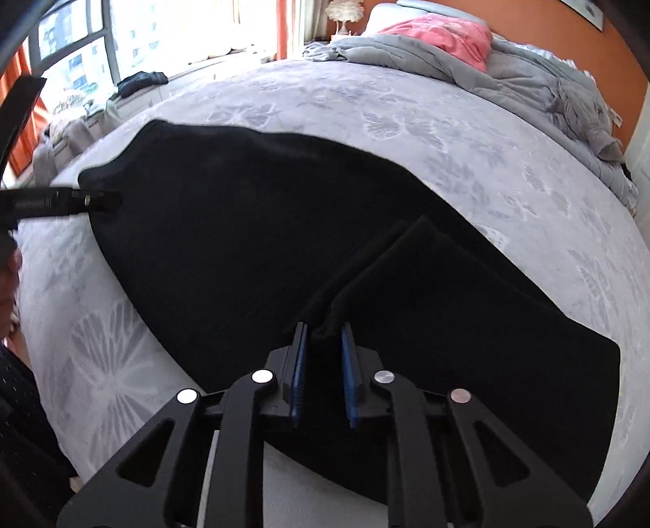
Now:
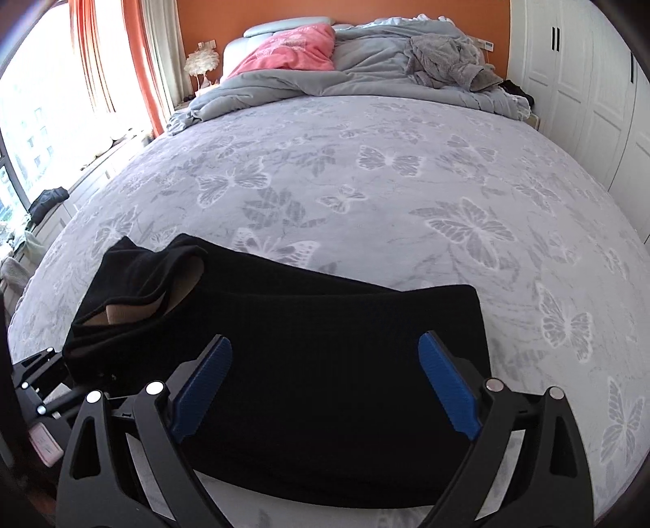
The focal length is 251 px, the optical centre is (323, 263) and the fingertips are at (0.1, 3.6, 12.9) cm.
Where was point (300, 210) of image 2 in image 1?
[485, 195]
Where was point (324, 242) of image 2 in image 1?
[511, 240]
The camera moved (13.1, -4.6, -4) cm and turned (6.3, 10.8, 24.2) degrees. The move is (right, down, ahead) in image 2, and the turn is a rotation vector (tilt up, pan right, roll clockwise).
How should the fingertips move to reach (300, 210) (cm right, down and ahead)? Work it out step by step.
Same point in image 1: (485, 195)
Lens distortion: too large to triangulate
Estimated depth ~ 32.4 cm
Right of the camera = (x - centre x) * depth / focal length = (300 - 323) * 32.4 / 251 = -3.0 cm
Down from the camera = (y - centre y) * depth / focal length = (210 - 263) * 32.4 / 251 = -6.8 cm
Offset = (right, down, depth) - fingertips = (-3.0, -6.8, 32.4) - (0.1, 3.6, 12.9) = (-3.1, -10.4, 19.5) cm
Between the fingers? no
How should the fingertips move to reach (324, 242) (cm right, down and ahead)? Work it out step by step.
Same point in image 1: (511, 240)
Lens distortion: too large to triangulate
Estimated depth ~ 28.0 cm
Right of the camera = (x - centre x) * depth / focal length = (324 - 323) * 28.0 / 251 = 0.1 cm
Down from the camera = (y - centre y) * depth / focal length = (242 - 263) * 28.0 / 251 = -2.3 cm
Offset = (right, down, depth) - fingertips = (0.1, -2.3, 28.0) - (0.1, 3.6, 12.9) = (0.0, -5.9, 15.1) cm
Between the fingers? no
